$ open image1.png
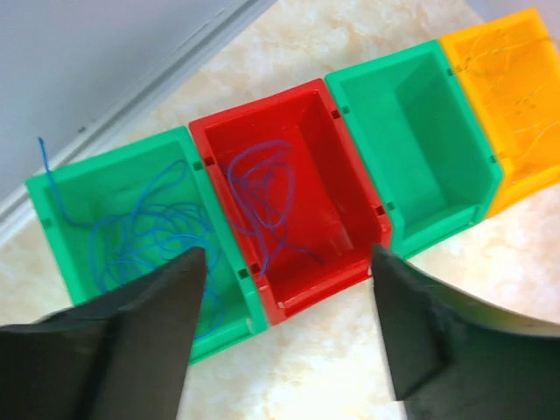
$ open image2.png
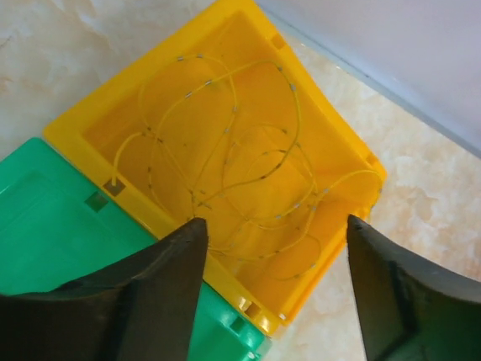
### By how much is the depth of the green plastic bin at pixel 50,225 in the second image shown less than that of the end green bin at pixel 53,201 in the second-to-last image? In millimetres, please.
49 millimeters

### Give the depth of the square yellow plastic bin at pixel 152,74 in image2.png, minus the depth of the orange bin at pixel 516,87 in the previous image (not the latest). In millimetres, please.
-221 millimeters

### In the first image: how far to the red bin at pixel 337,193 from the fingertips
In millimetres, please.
around 192 millimeters

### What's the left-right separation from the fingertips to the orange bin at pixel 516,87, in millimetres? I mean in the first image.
251 millimeters right

